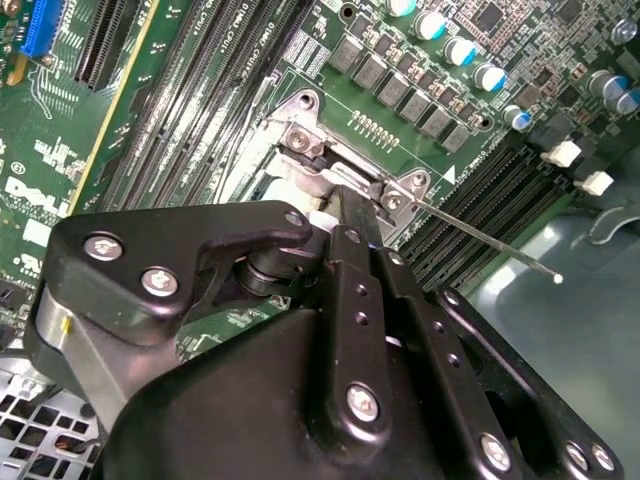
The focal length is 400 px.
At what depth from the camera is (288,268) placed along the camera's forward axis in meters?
0.111

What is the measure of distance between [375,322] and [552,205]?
130mm

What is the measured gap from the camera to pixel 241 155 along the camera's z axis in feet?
0.521

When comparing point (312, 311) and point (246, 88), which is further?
point (246, 88)

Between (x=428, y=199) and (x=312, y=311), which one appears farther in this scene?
(x=428, y=199)

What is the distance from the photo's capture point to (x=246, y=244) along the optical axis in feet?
0.319

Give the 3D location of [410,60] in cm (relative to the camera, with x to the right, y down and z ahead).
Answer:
(3.3, -6.4, 14.2)

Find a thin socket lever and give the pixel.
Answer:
(481, 235)

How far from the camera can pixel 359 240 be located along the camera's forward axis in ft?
0.405

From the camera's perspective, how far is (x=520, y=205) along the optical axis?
17.1 cm

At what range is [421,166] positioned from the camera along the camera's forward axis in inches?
6.48

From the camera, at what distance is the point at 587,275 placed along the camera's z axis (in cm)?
15.7

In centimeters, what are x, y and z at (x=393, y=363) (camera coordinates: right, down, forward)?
(1.7, 2.8, 8.8)

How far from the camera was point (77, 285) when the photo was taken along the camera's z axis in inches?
2.60

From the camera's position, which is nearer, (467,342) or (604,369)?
(467,342)

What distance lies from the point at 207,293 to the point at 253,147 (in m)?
0.077

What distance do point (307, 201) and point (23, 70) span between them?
111 millimetres

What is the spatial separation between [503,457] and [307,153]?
0.121 m
